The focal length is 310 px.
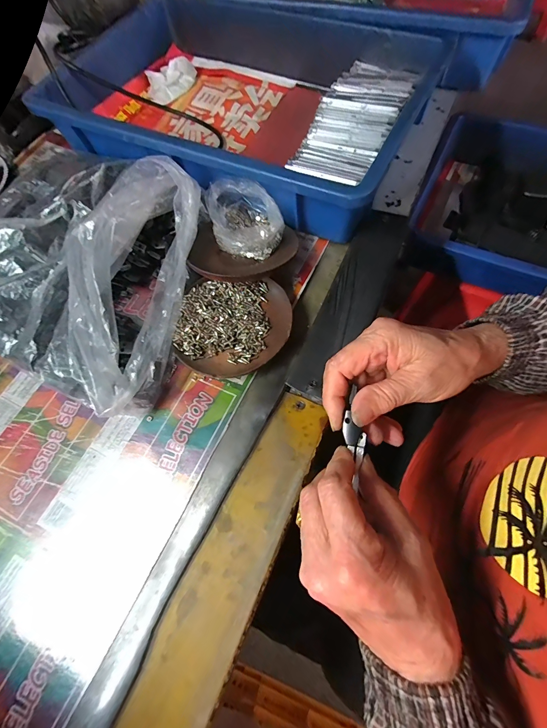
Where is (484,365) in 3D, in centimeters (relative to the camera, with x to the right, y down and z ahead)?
(14.9, 0.1, 21.5)

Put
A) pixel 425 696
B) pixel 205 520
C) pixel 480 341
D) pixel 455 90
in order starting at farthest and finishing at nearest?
pixel 455 90 > pixel 205 520 > pixel 480 341 > pixel 425 696

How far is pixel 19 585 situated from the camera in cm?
24.1

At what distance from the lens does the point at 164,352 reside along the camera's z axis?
0.915ft

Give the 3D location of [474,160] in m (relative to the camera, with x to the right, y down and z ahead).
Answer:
(0.348, -0.352, 0.523)

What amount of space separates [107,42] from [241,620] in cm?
67.1

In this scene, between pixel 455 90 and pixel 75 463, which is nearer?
pixel 75 463

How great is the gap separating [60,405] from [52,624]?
16.8 cm

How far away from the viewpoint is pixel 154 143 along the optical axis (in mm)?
324

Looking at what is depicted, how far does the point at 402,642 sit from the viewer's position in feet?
0.504

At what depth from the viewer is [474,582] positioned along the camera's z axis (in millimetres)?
212

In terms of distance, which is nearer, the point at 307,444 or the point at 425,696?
the point at 425,696

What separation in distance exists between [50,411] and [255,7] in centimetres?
57.6

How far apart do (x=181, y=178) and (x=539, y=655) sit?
438mm

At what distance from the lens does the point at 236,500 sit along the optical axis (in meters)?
0.250

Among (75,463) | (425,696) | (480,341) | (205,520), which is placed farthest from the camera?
(75,463)

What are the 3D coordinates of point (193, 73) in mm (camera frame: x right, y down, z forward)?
(-121, -444, 475)

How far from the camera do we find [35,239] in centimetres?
34.2

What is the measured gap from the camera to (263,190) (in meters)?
0.312

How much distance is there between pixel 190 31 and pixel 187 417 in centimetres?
62.4

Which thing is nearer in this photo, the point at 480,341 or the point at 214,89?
the point at 480,341

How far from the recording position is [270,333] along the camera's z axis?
11.52 inches

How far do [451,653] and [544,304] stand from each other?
0.786 ft
